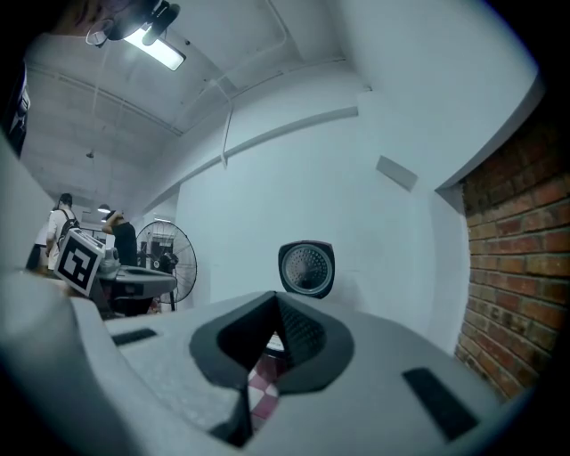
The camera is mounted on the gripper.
depth reading for the surface at (358, 240) (m): 0.67
the surface at (212, 260) z distance from camera (m): 1.13
the surface at (358, 240) to the surface at (205, 158) dist (m): 1.69
depth order the surface at (224, 269) vs the surface at (179, 171) - farther: surface at (179, 171)
the surface at (205, 158) depth estimate (m): 1.34
far object the surface at (337, 257) vs the surface at (187, 223): surface at (187, 223)
est. distance the surface at (187, 223) to the surface at (179, 171) (m): 0.94
